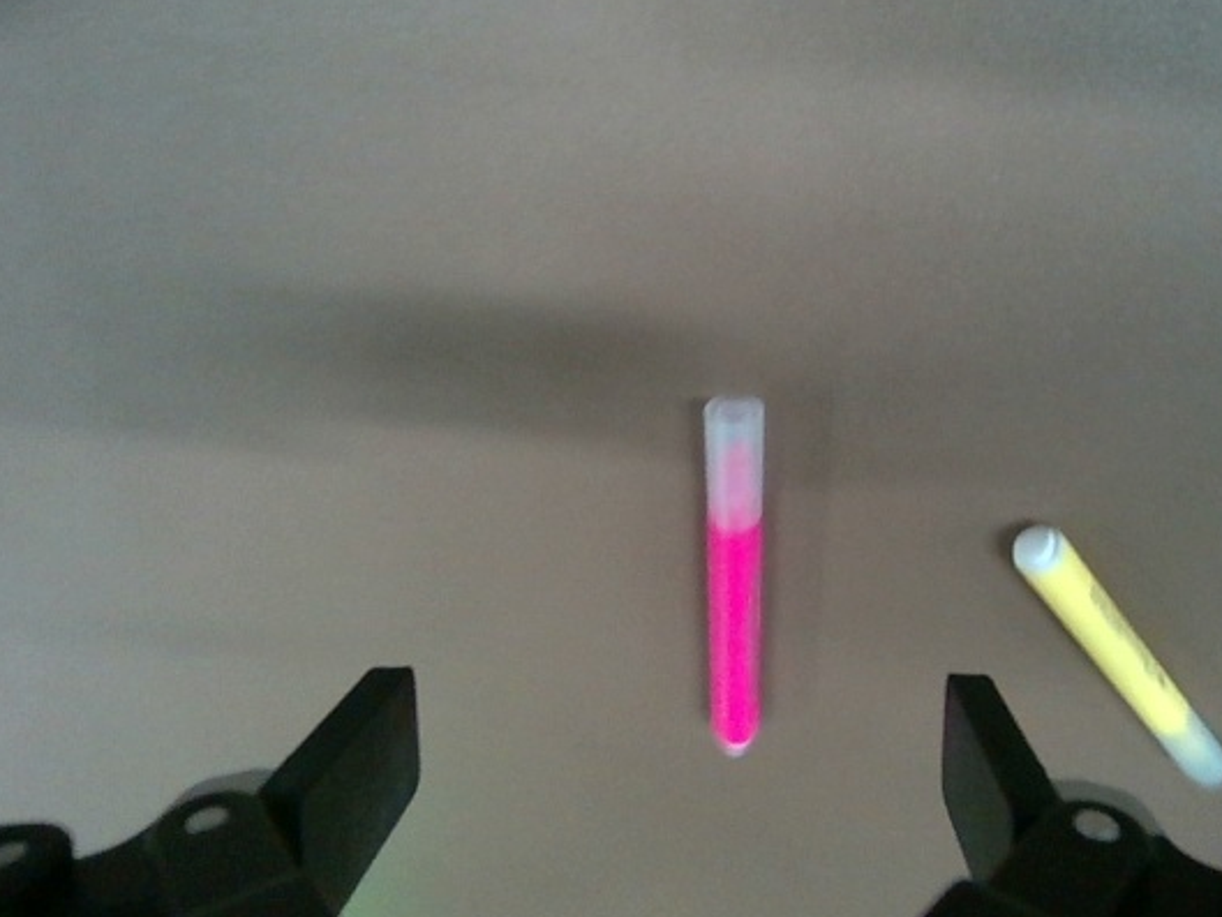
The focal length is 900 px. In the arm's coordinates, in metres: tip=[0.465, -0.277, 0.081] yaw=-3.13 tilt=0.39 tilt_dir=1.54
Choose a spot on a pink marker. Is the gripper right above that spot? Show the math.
Pink marker: at (733, 419)
Spot straight below the gripper: (702, 462)
Error right in the image ~ 0.009 m
Error up in the image ~ 0.014 m
Image right, in the arm's axes = (cos(yaw), sin(yaw)) = (cos(-3.13), sin(-3.13)) = (-1.000, -0.012)
Image up, in the arm's axes = (-sin(yaw), cos(yaw)) = (0.012, -1.000)
Move = error right * image right + error up * image up = 0.009 * (-1.000, -0.012) + 0.014 * (0.012, -1.000) = (-0.009, -0.014) m
New position = tip + move = (0.465, -0.277) + (-0.009, -0.014) = (0.456, -0.291) m
Distance to move = sqrt((-0.009)**2 + (-0.014)**2) = 0.017 m
Lined up (within 0.02 m)? 0.017 < 0.02, so yes
